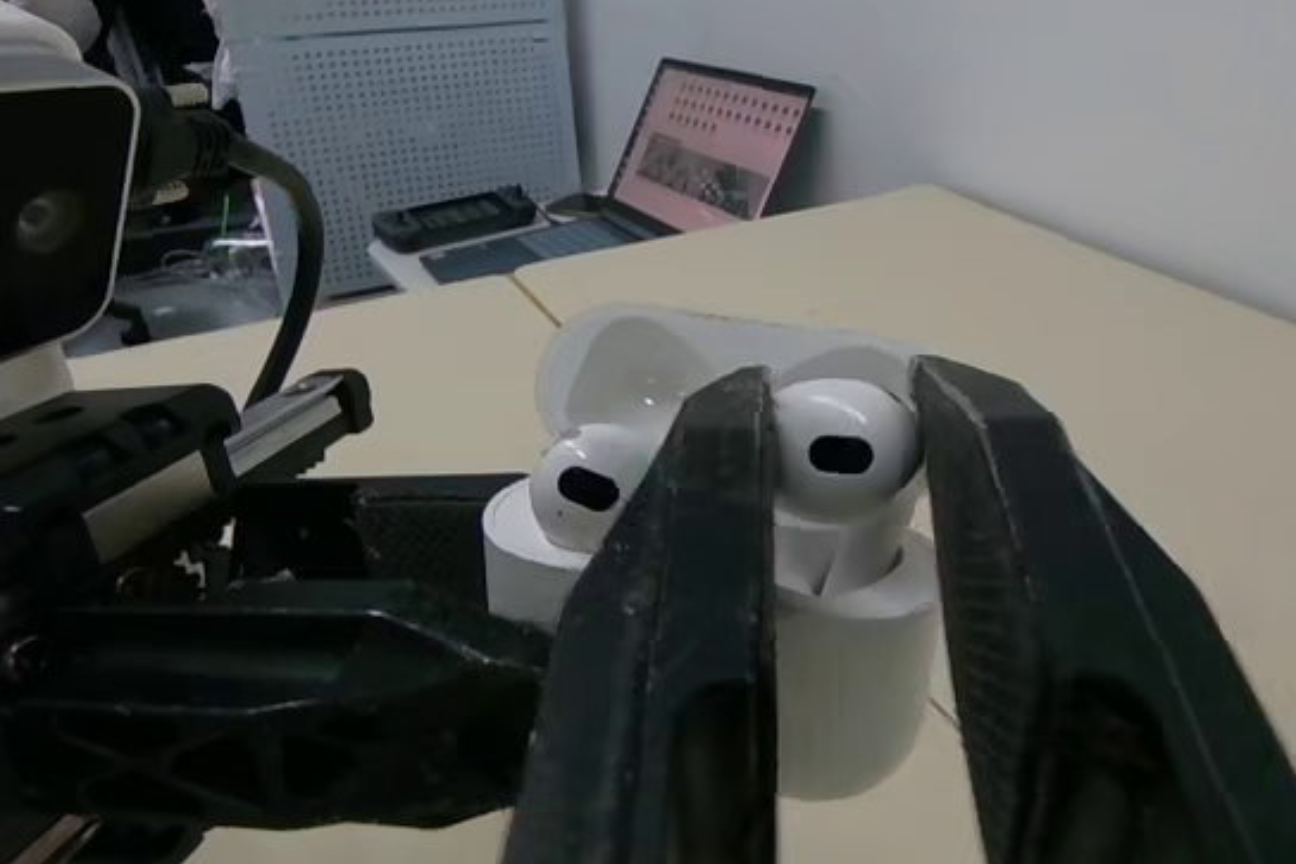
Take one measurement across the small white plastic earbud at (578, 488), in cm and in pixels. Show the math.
Actual size ≈ 1.5 cm
Edge pixels: (547, 536), (619, 427)
Size in pixels = sqrt((619 - 547)^2 + (536 - 427)^2) = 131 px
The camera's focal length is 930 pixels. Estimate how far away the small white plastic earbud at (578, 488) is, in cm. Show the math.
Distance from the camera = focal length * actual size / size in pixels = 930 * 1.5 / 131 = 10.6 cm
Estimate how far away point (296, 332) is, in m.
0.208
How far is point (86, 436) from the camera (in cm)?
12.5
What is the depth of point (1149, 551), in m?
0.066
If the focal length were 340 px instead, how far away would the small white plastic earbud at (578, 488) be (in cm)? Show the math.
Distance from the camera = focal length * actual size / size in pixels = 340 * 1.5 / 131 = 3.9 cm
